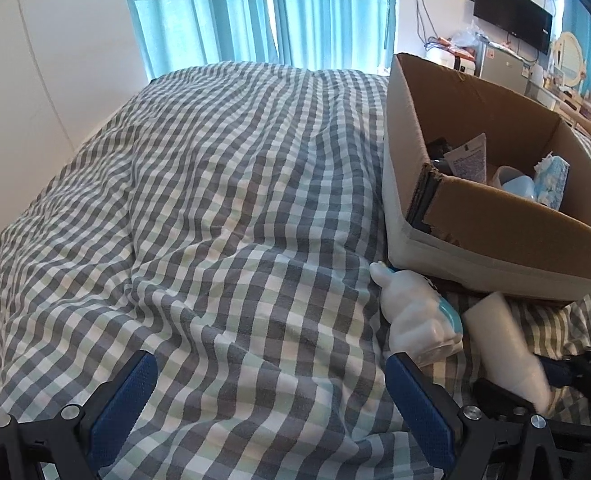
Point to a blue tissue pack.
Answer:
(552, 183)

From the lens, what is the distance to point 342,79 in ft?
1.42

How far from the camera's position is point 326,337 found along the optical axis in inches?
5.80

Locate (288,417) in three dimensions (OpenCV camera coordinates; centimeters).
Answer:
(-0.1, 7.5, 10.1)

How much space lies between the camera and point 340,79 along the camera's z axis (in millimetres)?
434

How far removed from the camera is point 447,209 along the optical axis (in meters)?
0.12

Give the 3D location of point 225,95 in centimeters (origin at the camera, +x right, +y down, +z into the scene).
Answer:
(-9.5, -21.3, 35.4)

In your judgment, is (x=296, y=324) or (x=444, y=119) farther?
(x=444, y=119)

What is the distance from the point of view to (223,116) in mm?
304

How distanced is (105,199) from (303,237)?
224 mm

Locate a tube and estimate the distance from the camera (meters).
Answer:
(467, 158), 0.152 meters

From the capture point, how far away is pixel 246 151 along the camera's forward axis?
263 millimetres

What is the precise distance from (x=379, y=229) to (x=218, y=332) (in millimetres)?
139

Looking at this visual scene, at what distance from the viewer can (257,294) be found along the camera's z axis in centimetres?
16.3

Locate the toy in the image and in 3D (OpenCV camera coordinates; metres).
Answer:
(417, 319), at (0.066, 0.040, 0.135)

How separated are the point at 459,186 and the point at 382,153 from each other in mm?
169

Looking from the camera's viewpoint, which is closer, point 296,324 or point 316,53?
point 296,324

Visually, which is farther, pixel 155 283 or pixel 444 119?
pixel 444 119

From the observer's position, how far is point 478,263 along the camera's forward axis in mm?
144

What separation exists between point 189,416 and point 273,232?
0.460 ft
